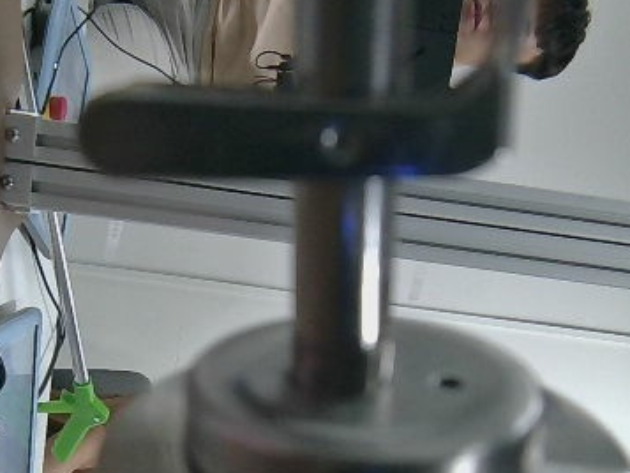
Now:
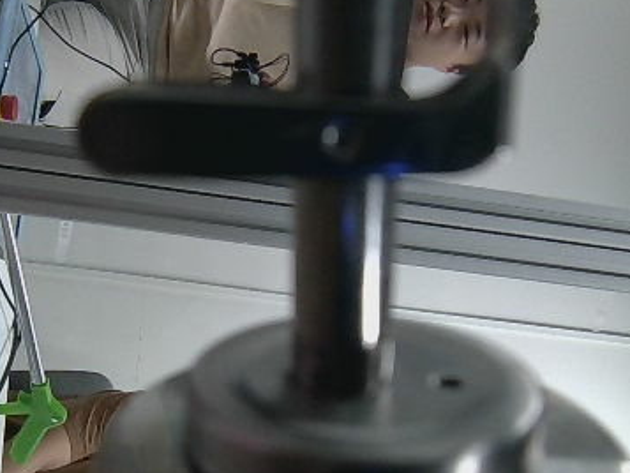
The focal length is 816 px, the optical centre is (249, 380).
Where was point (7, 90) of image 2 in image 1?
[56, 91]
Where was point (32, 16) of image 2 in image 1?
[81, 18]
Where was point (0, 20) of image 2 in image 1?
[50, 21]
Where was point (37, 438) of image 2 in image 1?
[79, 436]
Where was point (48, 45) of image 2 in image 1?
[95, 45]
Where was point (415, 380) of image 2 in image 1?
moved
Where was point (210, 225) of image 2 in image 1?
[260, 225]
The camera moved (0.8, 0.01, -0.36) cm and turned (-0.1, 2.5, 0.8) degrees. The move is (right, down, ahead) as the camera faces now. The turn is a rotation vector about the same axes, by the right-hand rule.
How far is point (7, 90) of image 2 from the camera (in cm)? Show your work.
In image 1: (56, 91)
Lens distortion: small
Corrected for the turn = (56, 91) rotated by (0.1, -2.5, -0.8) degrees = (14, 89)
Disparity in x = 14 - 7 = 7 px, too small to triangulate
Estimated depth: about 97.6 cm
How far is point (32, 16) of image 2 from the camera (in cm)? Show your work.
In image 1: (81, 18)
Lens distortion: small
Corrected for the turn = (81, 18) rotated by (0.1, -2.5, -0.8) degrees = (38, 15)
Disparity in x = 38 - 32 = 6 px, too small to triangulate
Estimated depth: about 108.8 cm
